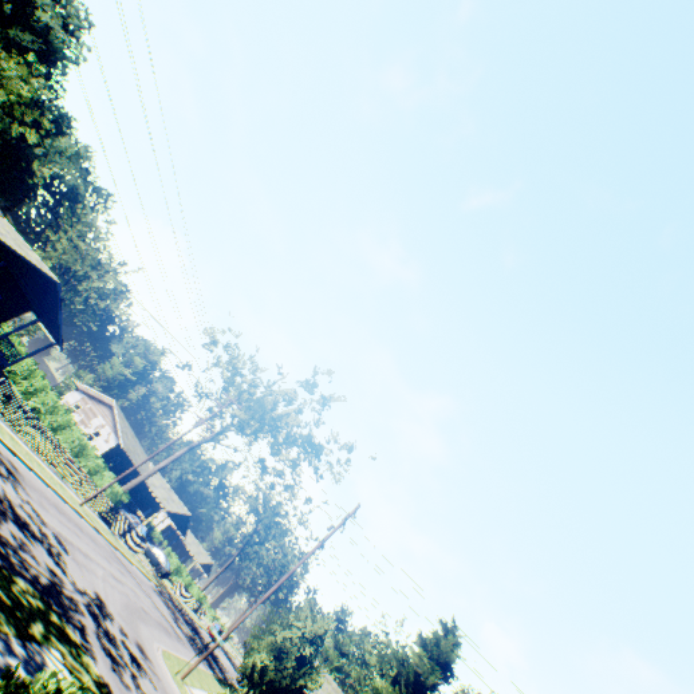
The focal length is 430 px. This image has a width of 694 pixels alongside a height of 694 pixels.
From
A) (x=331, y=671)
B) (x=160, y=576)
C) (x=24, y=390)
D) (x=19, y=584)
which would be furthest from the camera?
(x=331, y=671)

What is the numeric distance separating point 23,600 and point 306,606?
15809mm

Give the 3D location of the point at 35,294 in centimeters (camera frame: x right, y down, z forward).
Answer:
(-2169, -360, 2852)

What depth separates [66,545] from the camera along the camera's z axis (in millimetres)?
15423

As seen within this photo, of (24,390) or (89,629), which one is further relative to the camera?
(24,390)

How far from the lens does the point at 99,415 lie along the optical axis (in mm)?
47609

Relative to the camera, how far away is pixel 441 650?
42674 mm

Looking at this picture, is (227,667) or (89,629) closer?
(89,629)

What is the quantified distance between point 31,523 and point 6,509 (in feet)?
6.00

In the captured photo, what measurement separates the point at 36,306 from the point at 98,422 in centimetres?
2246

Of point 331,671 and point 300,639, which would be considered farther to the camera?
point 331,671

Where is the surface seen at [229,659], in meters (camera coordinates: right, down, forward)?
(-17.67, 46.87, 60.56)

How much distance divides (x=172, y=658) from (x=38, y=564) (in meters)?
12.4

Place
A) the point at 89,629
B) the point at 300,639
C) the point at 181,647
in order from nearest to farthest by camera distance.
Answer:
the point at 89,629 < the point at 300,639 < the point at 181,647

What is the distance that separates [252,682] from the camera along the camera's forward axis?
20315 mm

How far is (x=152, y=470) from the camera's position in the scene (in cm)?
3496

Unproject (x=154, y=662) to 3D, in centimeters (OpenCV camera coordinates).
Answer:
(-778, 1275, 1612)

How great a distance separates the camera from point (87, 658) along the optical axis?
9650 millimetres

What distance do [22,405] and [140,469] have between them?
32.7 meters

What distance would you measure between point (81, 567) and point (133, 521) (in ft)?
106

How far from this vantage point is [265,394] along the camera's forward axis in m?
35.6

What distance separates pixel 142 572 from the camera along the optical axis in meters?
32.2

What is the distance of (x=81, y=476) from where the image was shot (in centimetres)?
2634
